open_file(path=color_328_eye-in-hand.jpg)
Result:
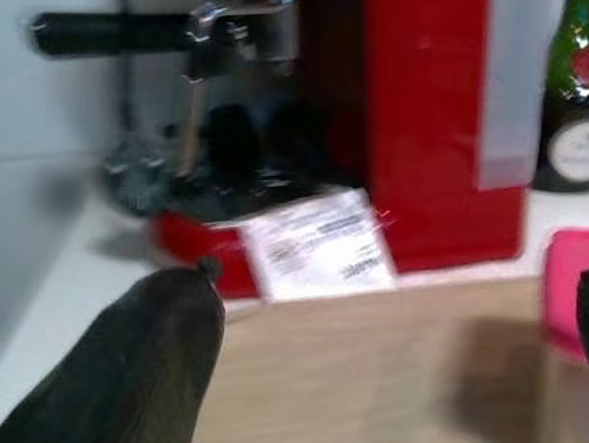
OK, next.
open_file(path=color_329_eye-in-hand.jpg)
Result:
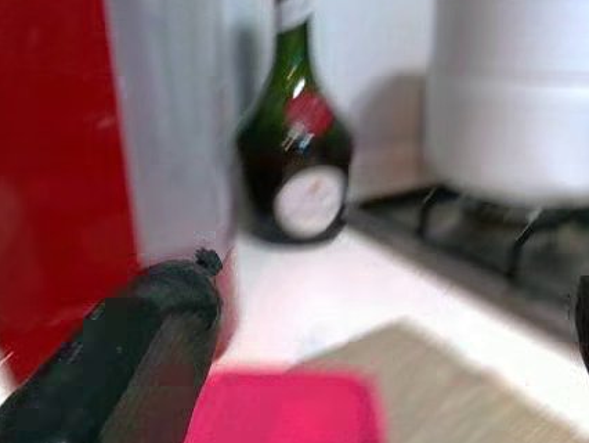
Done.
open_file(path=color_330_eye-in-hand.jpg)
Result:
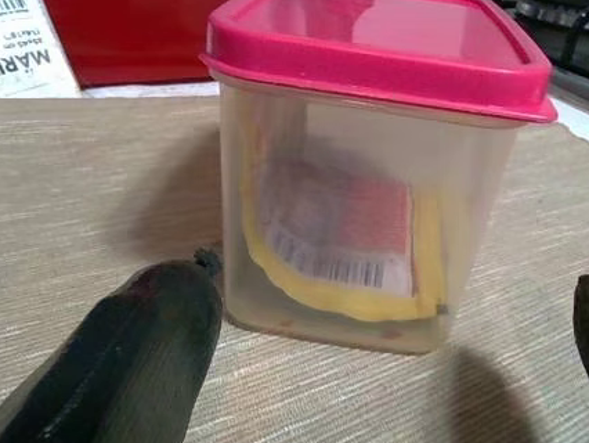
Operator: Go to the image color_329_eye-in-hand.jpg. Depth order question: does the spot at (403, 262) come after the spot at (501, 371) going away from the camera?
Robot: yes
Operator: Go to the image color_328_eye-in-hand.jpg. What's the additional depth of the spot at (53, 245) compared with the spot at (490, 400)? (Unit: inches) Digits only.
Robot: 11.6
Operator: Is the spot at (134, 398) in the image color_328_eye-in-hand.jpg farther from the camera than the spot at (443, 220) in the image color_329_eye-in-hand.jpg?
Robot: no
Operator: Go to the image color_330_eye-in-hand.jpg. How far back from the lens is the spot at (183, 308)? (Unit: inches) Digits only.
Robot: 3.4
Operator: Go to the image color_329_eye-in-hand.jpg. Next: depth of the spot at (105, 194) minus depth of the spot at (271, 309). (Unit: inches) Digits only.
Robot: -4.7
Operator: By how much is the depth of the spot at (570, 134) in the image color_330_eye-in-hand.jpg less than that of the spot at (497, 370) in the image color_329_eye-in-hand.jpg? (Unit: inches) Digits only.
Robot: 1.7
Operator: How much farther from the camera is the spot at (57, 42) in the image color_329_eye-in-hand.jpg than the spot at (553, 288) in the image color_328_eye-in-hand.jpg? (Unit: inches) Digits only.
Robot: 1.7
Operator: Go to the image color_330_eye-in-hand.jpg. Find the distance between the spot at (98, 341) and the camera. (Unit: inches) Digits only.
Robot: 2.7
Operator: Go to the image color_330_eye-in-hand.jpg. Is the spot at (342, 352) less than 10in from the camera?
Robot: yes
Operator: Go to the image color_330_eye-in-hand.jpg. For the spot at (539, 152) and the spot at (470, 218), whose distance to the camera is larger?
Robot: spot at (539, 152)
